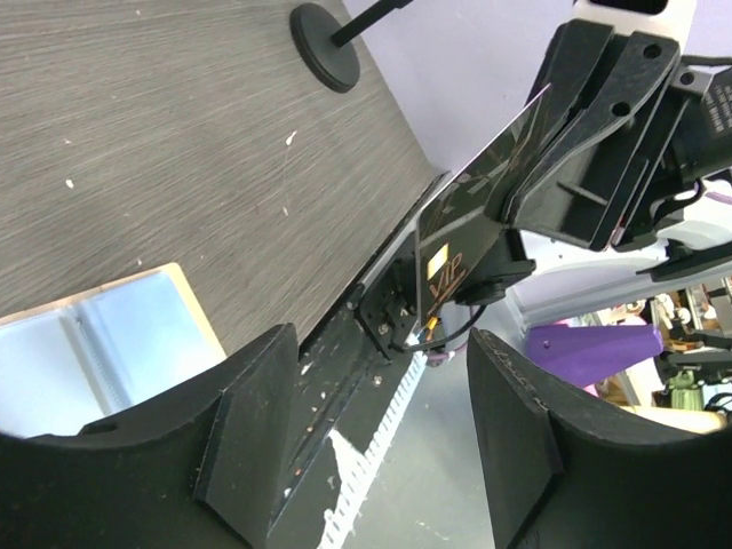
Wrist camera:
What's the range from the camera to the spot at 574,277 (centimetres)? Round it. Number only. 78
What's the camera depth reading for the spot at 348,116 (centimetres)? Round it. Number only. 60
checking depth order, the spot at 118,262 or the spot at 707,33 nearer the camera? spot at 118,262
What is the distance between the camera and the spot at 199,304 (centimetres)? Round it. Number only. 36
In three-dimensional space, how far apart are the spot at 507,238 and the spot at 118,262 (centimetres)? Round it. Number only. 34
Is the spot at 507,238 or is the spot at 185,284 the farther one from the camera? spot at 507,238
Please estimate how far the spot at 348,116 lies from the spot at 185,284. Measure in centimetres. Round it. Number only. 34
